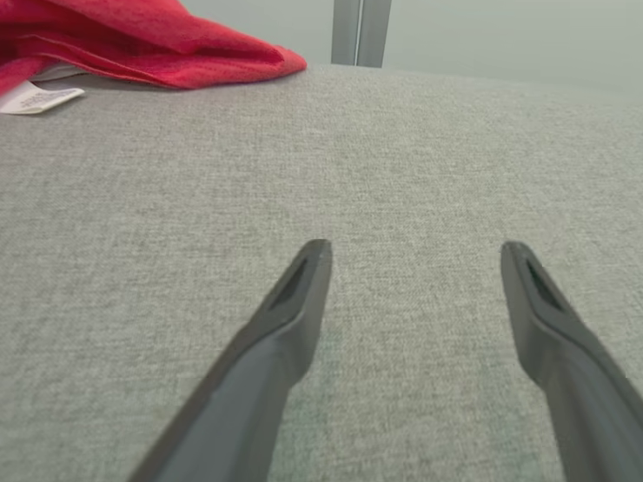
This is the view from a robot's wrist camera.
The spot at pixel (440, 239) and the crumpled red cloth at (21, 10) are 20.4 centimeters apart.
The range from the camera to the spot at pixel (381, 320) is 12.6 centimeters.
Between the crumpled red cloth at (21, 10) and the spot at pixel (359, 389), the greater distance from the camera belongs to the crumpled red cloth at (21, 10).
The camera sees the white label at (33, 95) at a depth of 21.5 centimeters.
